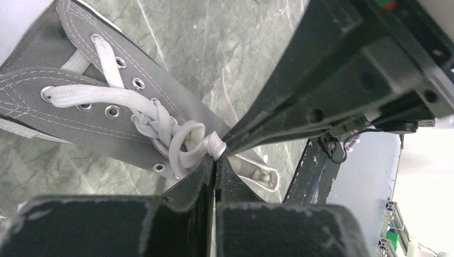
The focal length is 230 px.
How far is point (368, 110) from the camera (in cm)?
9.8
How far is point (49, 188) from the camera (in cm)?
15.4
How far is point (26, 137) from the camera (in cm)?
14.6
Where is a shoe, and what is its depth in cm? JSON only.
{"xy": [90, 96], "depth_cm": 11.9}
